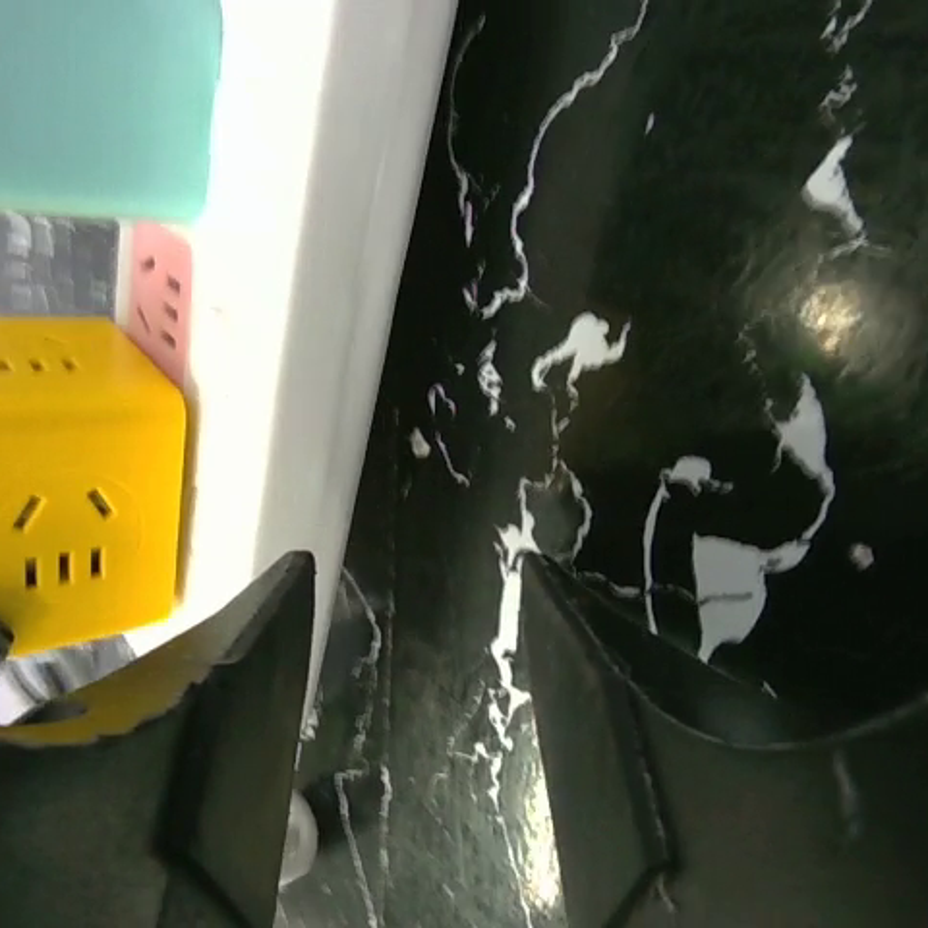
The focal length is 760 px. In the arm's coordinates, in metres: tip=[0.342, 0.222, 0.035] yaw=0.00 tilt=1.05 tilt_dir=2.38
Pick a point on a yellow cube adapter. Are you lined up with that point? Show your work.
Yellow cube adapter: at (14, 445)
Going straight down, the gripper lands at: (506, 544)
Offset right in the image ≈ -0.043 m
Offset up in the image ≈ 0.026 m
Image right, in the arm's axes = (cos(yaw), sin(yaw)) = (cos(0.00), sin(0.00)) = (1.000, 0.000)
Image up, in the arm's axes = (-sin(yaw), cos(yaw)) = (0.000, 1.000)
Move = offset right × image right + offset up × image up = -0.043 × (1.000, 0.000) + 0.026 × (0.000, 1.000) = (-0.043, 0.026) m
New position = tip + move = (0.342, 0.222) + (-0.043, 0.026) = (0.299, 0.248) m
Length of the move = √((-0.043)² + 0.026²) = 0.050 m
Lined up (within 0.02 m)? 0.050 ≥ 0.02, so no
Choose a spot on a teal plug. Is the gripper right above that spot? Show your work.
Teal plug: at (70, 105)
Going straight down, the gripper lands at: (506, 544)
Offset right in the image ≈ -0.031 m
Offset up in the image ≈ 0.085 m
Image right, in the arm's axes = (cos(yaw), sin(yaw)) = (cos(0.00), sin(0.00)) = (1.000, 0.000)
Image up, in the arm's axes = (-sin(yaw), cos(yaw)) = (0.000, 1.000)
Move = offset right × image right + offset up × image up = -0.031 × (1.000, 0.000) + 0.085 × (0.000, 1.000) = (-0.031, 0.085) m
New position = tip + move = (0.342, 0.222) + (-0.031, 0.085) = (0.311, 0.307) m
Length of the move = √((-0.031)² + 0.085²) = 0.090 m
Lined up (within 0.02 m)? 0.090 ≥ 0.02, so no
